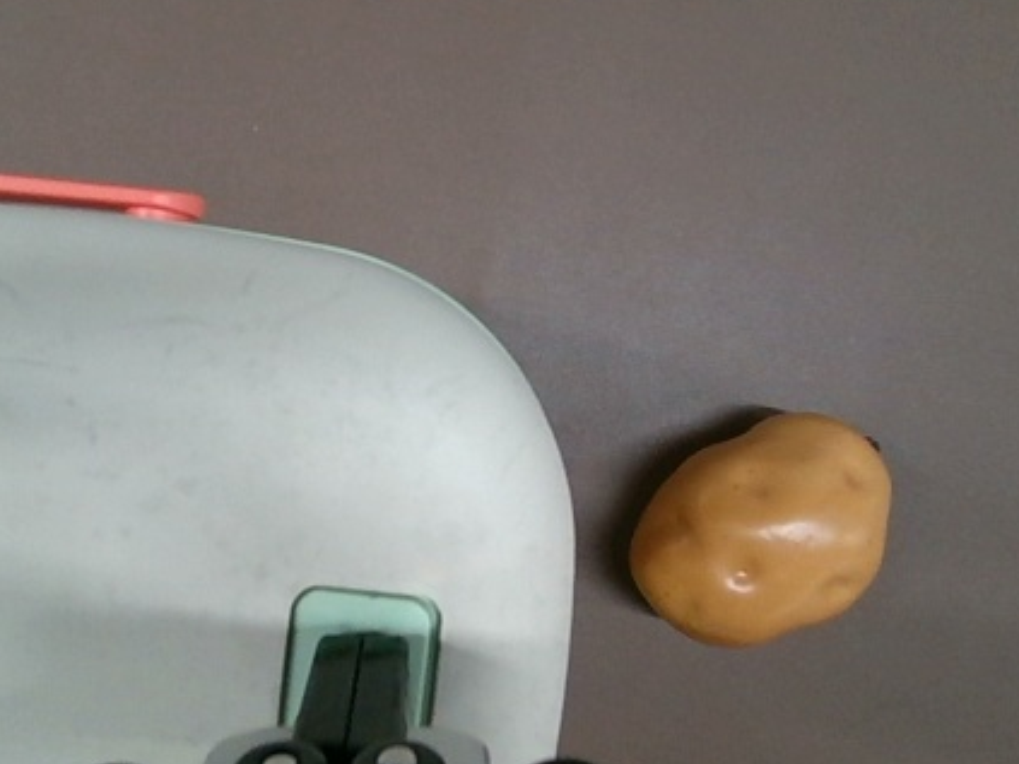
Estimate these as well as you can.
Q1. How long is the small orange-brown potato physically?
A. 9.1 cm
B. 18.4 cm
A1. A

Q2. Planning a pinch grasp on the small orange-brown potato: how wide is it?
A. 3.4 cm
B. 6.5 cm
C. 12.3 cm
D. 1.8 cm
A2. B

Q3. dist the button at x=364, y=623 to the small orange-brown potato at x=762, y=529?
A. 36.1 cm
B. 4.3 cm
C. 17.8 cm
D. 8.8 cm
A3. C

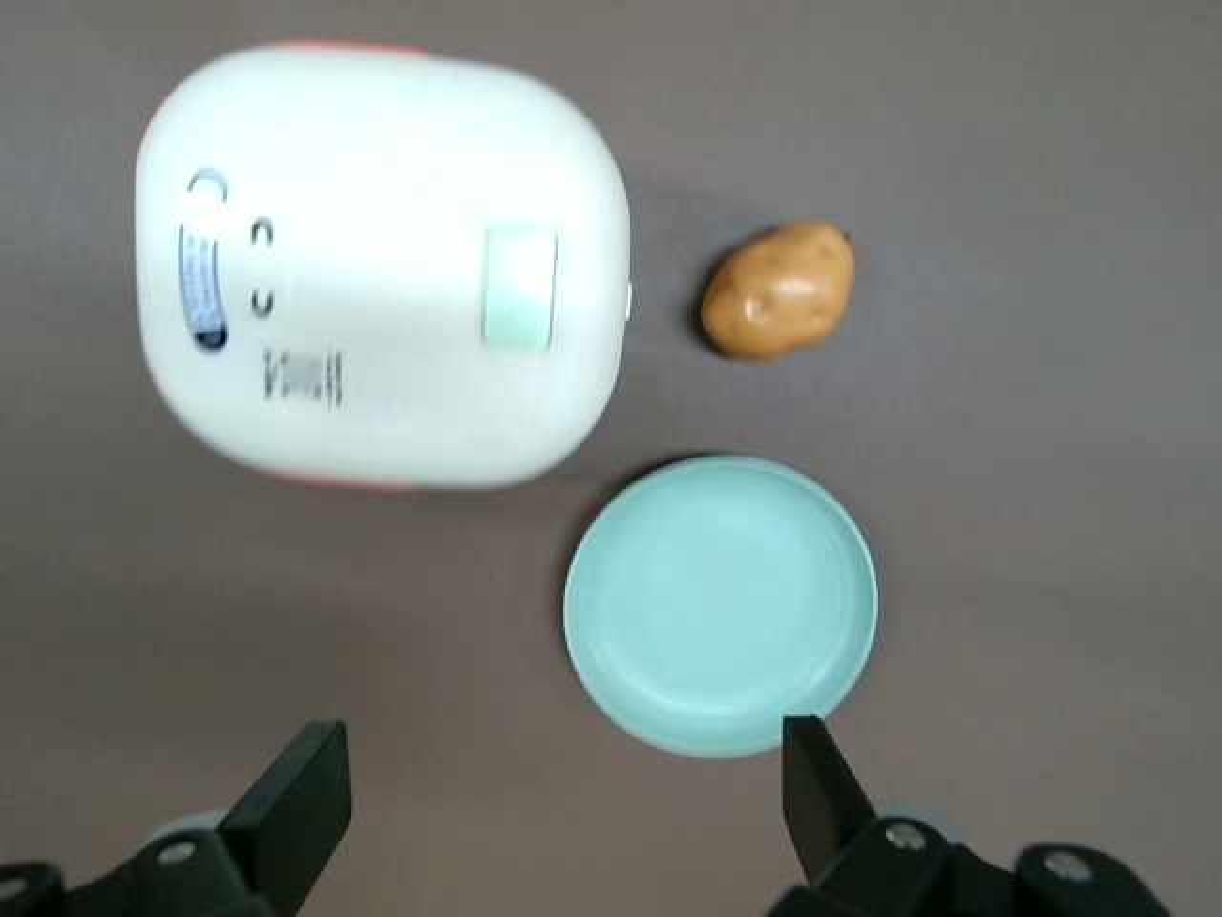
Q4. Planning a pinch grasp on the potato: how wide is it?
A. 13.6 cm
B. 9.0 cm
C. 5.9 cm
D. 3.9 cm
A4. B

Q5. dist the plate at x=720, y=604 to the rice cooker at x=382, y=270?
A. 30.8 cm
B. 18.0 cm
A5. A

